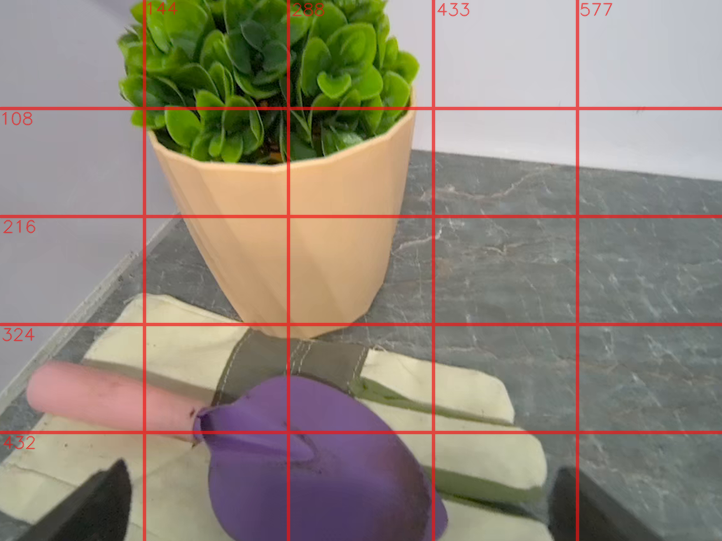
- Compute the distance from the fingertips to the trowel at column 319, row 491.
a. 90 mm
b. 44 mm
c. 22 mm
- a. 90 mm
